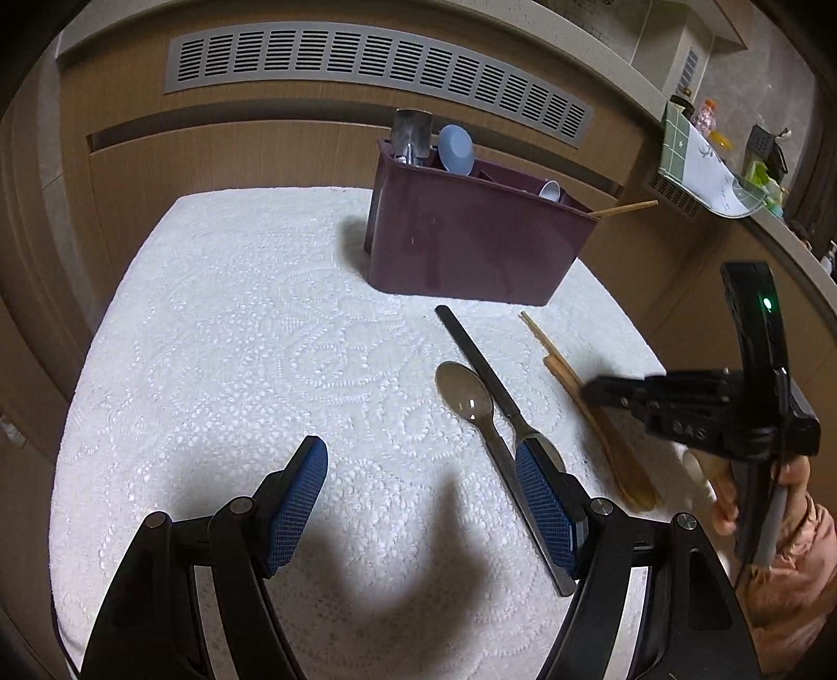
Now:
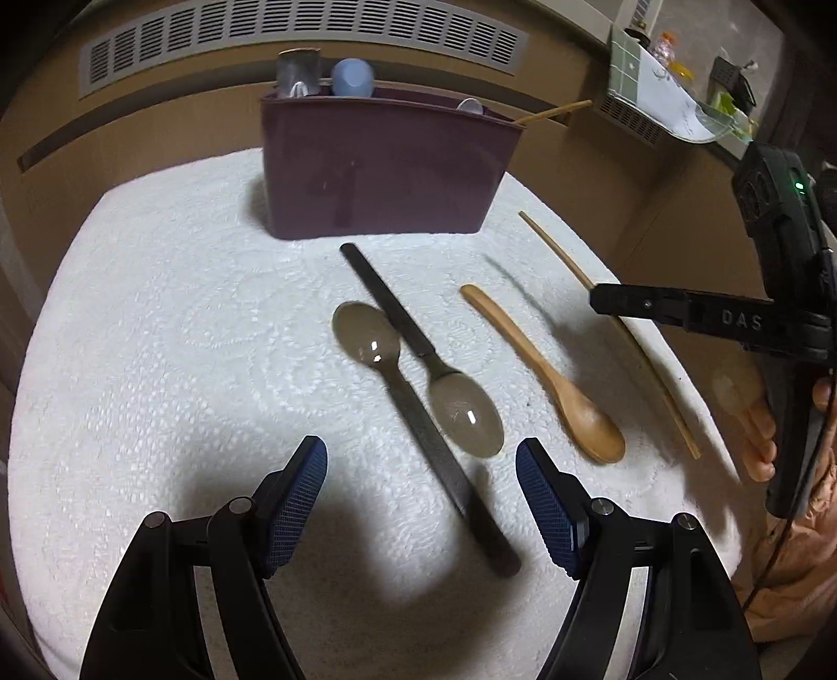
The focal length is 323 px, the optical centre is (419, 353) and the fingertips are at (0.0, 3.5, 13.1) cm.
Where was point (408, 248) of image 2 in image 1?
[491, 316]
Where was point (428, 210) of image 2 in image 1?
[509, 283]
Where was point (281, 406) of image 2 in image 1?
[396, 449]
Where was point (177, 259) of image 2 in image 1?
[274, 290]
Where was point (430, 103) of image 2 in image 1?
[524, 189]
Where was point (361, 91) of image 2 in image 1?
[465, 164]
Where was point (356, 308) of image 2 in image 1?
[454, 368]
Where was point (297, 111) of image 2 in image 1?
[415, 178]
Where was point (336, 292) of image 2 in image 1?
[436, 351]
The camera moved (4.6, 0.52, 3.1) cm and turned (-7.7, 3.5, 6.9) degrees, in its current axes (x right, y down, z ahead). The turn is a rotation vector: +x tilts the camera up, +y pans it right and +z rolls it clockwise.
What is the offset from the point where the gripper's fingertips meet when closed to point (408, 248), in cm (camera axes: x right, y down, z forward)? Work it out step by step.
Match in image 1: (491, 316)
Lens distortion: small
Corrected for the turn = (491, 316) rotated by (7.7, -3.5, -6.9) degrees = (465, 264)
Parallax in x = 465 - 408 = 57 px
Pixels from centre = 465 - 419 = 46 px
Depth = (focal length × move right - pixels from centre × move ahead) / parallax = (323 × 4.6 - 46 × 3.1) / 57 = (1485.8 - 142.6) / 57 = 1343.2 / 57 = 23.6 cm
Right of the camera ≈ -0.8 cm
Down from the camera ≈ -8.0 cm
From the fingertips = (right, down, depth) - fingertips = (-0.8, -8.0, 23.6) - (0.0, 3.5, 13.1) = (-0.8, -11.5, 10.5) cm
Would closing now pinch that exact spot? no
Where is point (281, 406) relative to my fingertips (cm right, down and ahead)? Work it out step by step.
Match in image 1: (396, 449)
Lens distortion: too large to triangulate
Estimated depth ≈ 13.9 cm
Right of the camera ≈ -6.4 cm
Down from the camera ≈ 2.4 cm
From the fingertips = (right, down, depth) - fingertips = (-6.4, 2.4, 13.9) - (0.0, 3.5, 13.1) = (-6.4, -1.1, 0.8) cm
Would closing now pinch that exact spot? no
